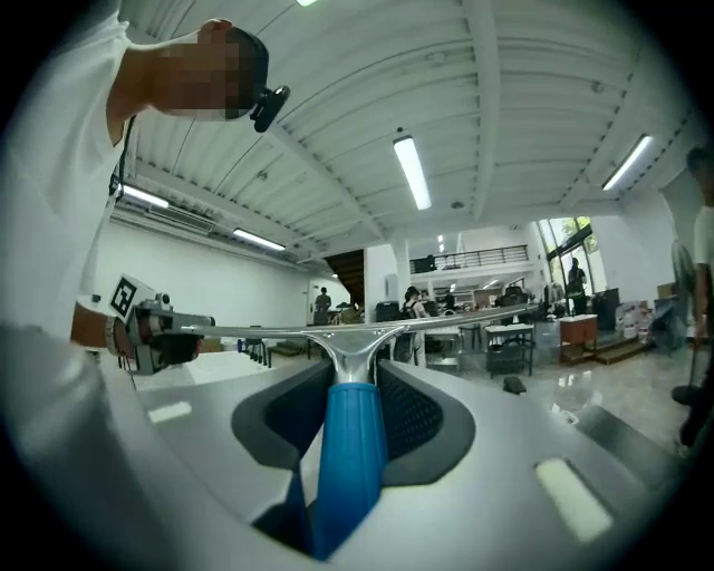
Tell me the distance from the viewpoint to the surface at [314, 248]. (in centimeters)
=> Depth: 422.2 cm.
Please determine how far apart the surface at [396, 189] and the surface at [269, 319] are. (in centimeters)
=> approx 454.8 cm
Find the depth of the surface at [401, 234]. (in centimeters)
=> Somewhere near 341.8 cm.
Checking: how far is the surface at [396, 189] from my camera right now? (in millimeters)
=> The camera is 2295 mm from the surface at [396, 189].
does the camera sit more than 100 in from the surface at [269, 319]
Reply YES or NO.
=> YES
